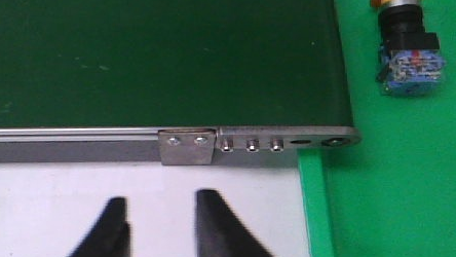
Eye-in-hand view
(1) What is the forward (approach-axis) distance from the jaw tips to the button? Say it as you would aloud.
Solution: twenty-three centimetres
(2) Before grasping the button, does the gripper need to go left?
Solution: no
